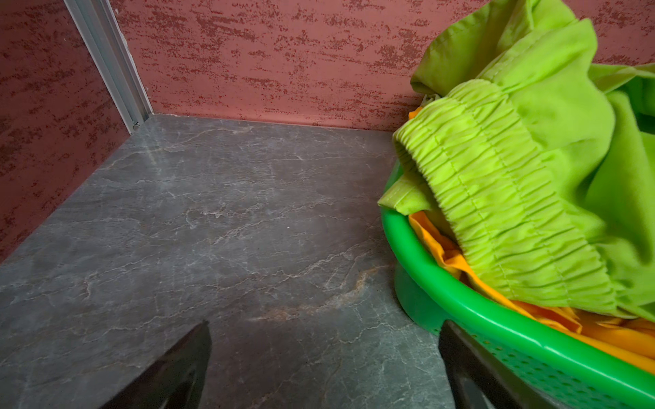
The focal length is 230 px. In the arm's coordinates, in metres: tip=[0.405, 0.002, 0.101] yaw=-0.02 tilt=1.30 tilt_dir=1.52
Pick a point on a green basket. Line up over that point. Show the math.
Green basket: pixel (581, 375)
Spot straight below the gripper: (309, 389)
Offset right in the image ≈ 0.106 m
Offset up in the image ≈ -0.012 m (measured in the arm's xy plane; from this camera angle, the point appears above the landing spot)
Image right, in the arm's axes = (cos(yaw), sin(yaw)) = (cos(-0.02), sin(-0.02)) = (1.000, -0.020)
Image up, in the arm's axes = (-sin(yaw), cos(yaw)) = (0.020, 1.000)
Move = offset right · image right + offset up · image up = 0.106 · (1.000, -0.020) + (-0.012) · (0.020, 1.000) = (0.106, -0.014) m
New position = tip + move = (0.405, 0.002) + (0.106, -0.014) = (0.511, -0.012) m
Length of the move = √(0.106² + (-0.014)²) = 0.107 m
Lined up already (within 0.02 m)? 0.107 ≥ 0.02, so no
